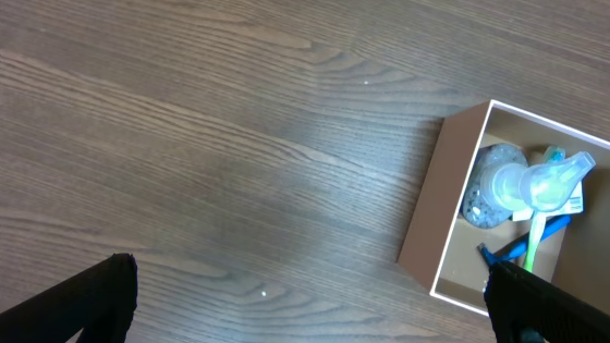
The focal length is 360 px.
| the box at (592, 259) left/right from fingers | 29.6 cm right |
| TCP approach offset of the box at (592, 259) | 21.4 cm |
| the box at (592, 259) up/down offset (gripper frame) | 20.0 cm down |
